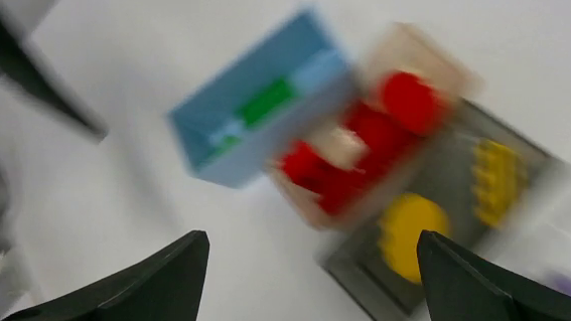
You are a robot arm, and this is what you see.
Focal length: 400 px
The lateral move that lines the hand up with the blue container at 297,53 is 1.5 cm to the left.
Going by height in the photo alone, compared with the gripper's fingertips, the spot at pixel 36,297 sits lower.
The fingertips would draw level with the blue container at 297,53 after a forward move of 25.2 cm.
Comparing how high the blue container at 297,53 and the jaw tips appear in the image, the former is higher.
